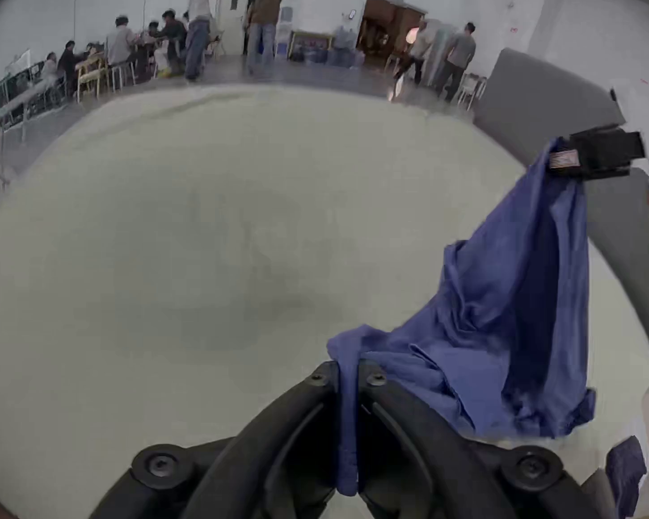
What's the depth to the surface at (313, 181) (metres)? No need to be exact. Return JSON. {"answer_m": 0.47}
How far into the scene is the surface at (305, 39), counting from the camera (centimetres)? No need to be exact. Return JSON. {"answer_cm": 433}
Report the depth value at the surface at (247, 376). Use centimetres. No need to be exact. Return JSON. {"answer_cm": 24}
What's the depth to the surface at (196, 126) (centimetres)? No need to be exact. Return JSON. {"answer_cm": 58}
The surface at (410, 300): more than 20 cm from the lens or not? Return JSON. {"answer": true}
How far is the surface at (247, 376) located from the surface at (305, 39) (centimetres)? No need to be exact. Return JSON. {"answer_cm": 653}
